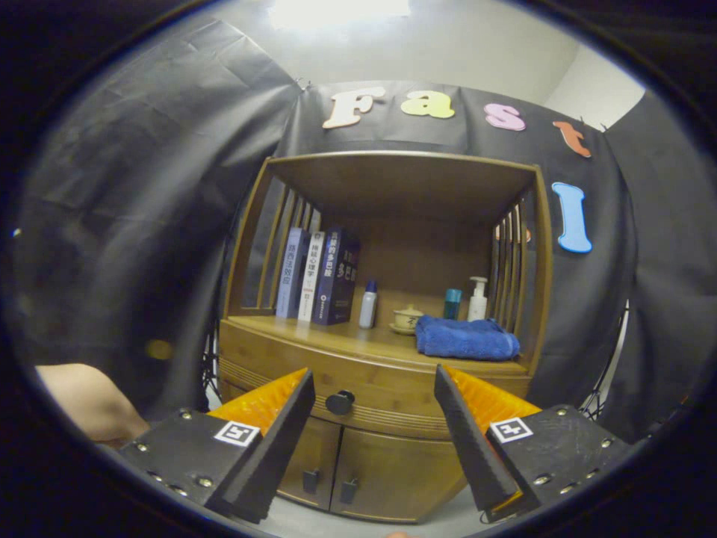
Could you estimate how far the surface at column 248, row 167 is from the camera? 30.7 in
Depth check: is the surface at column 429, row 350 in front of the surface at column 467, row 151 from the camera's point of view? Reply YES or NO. YES
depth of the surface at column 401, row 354 14.1 in
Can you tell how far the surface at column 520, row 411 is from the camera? 2.8 in
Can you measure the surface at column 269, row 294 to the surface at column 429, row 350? 15.4 in
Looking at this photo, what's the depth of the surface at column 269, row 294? 21.9 in
